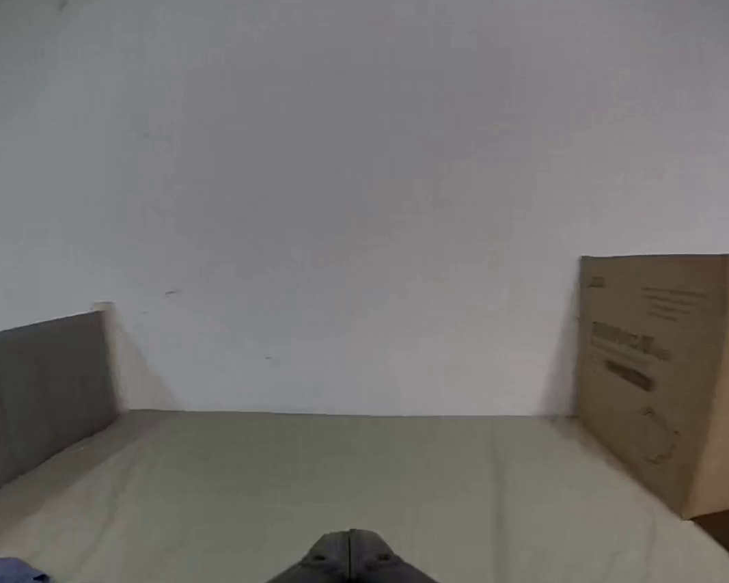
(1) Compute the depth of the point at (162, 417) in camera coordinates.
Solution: That's 105.9 cm.
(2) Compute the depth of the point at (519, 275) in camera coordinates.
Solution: That's 108.3 cm.
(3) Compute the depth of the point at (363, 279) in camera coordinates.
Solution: That's 109.9 cm.
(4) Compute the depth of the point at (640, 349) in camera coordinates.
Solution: That's 74.3 cm.
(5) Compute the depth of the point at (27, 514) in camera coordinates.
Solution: That's 46.8 cm.
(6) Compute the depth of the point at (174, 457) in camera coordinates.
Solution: That's 78.6 cm.
